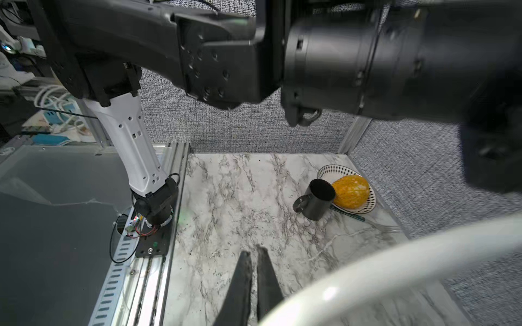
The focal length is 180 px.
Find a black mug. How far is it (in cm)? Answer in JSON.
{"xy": [312, 204], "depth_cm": 54.1}
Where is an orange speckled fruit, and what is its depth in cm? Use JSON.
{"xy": [352, 187], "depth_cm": 60.2}
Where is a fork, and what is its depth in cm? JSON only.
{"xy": [387, 229], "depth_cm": 59.7}
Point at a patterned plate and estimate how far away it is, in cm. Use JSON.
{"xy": [330, 172], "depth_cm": 72.4}
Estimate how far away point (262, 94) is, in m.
0.123
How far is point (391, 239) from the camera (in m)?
0.574
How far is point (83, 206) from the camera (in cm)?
49.9
